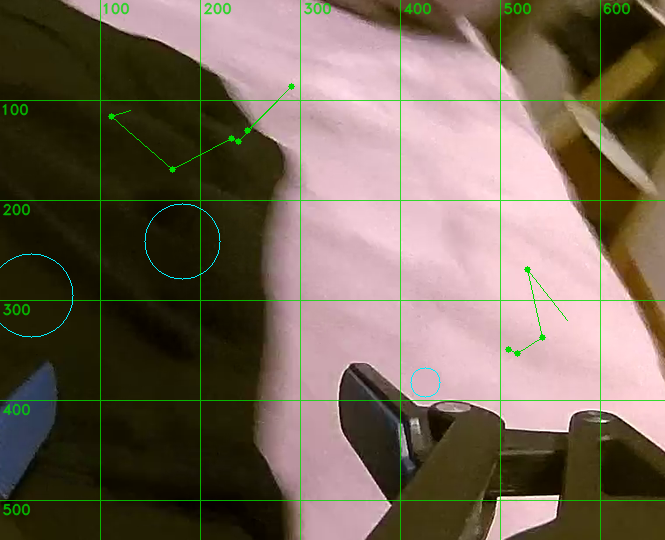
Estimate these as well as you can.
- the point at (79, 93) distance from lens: 22.0 cm
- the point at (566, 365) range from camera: 31.1 cm
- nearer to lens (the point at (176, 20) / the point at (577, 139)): the point at (176, 20)
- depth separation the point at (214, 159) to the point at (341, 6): 27.4 cm
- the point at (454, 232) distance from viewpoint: 33.1 cm
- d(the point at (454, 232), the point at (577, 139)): 169.9 cm
